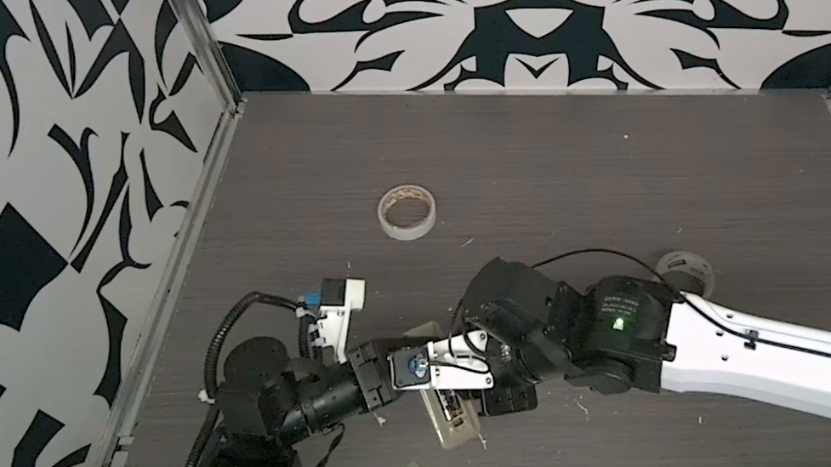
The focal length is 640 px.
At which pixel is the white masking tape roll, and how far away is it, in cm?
(406, 212), 105.2 cm
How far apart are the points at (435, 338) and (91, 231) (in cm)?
52.0
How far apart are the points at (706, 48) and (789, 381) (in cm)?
85.9
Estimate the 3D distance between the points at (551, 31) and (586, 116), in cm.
18.3
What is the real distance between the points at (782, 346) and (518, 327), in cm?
19.7
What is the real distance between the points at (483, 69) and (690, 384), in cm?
83.5
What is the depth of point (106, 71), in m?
0.91
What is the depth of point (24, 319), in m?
0.75
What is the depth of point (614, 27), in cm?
116.0
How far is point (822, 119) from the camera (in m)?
1.24
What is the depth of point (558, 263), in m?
0.61
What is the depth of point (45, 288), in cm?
78.5
